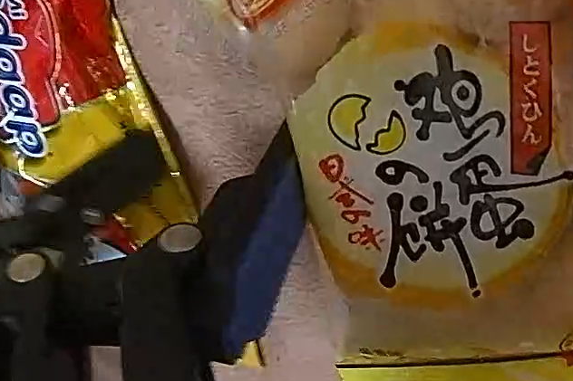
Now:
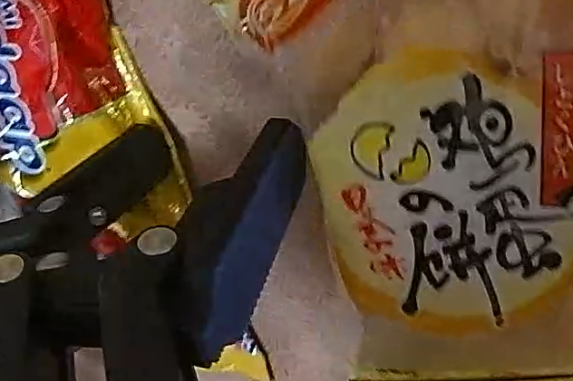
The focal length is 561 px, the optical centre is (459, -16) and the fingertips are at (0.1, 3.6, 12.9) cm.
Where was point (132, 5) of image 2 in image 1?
out of view
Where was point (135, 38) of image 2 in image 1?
[133, 28]
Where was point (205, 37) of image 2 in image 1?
[198, 23]
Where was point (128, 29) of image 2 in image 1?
[127, 20]
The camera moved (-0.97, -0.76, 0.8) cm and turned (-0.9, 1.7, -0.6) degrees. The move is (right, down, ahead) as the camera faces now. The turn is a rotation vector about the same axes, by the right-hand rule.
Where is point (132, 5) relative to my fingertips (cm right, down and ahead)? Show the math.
Same point in image 1: out of view, so can't triangulate
Estimated depth ≈ 13.8 cm
Right of the camera ≈ -9.2 cm
Down from the camera ≈ 0.6 cm
Offset = (right, down, depth) − fingertips = (-9.2, 0.6, 13.8) − (0.1, 3.6, 12.9) = (-9.3, -3.0, 0.9) cm
Between the fingers? no
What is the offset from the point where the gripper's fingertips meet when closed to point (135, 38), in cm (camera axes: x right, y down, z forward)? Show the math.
Same point in image 1: (133, 28)
Lens distortion: too large to triangulate
Estimated depth ≈ 14.0 cm
Right of the camera ≈ -9.2 cm
Down from the camera ≈ 1.5 cm
Offset = (right, down, depth) − fingertips = (-9.2, 1.5, 14.0) − (0.1, 3.6, 12.9) = (-9.3, -2.1, 1.1) cm
Between the fingers? no
